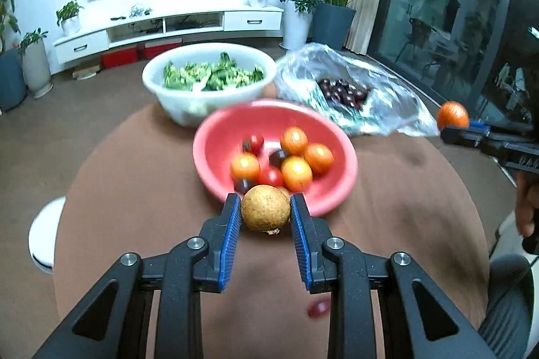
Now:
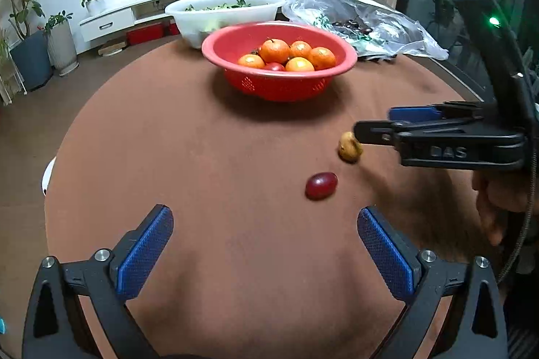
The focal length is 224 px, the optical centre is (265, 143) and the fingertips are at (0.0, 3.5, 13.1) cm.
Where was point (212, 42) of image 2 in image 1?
[201, 142]
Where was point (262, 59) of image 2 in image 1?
[256, 162]
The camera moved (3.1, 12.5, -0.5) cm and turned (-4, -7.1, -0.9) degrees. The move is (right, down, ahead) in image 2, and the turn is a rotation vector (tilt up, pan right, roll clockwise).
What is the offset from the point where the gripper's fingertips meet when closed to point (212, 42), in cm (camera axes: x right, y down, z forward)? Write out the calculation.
Match in image 1: (201, 142)
Lens distortion: too large to triangulate
Depth by eye: about 28.9 cm
Right of the camera: about -7.6 cm
Down from the camera: about -14.4 cm
From the fingertips = (right, down, depth) - fingertips = (-7.6, -14.4, 28.9) - (0.0, 3.5, 13.1) = (-7.6, -17.9, 15.8) cm
Between the fingers? no
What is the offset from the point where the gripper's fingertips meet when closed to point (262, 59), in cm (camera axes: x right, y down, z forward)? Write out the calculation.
Match in image 1: (256, 162)
Lens distortion: small
Without the rotation = (256, 162) rotated by (4, 7.1, 0.9) degrees = (284, 146)
Shift in y = 146 - 59 = 87 px
Pixels from centre = 146 - 143 = 3 px
Depth = (focal length * move down - pixels from centre * move ahead) / shift = (224 * 12.5 - 3 * (-0.5)) / 87 = (2800 - (-1.5)) / 87 = 2801.5 / 87 = 32.2 cm
Right of the camera: about -0.5 cm
Down from the camera: about -12.7 cm
From the fingertips = (right, down, depth) - fingertips = (-0.5, -12.7, 32.2) - (0.0, 3.5, 13.1) = (-0.5, -16.2, 19.1) cm
Between the fingers? no
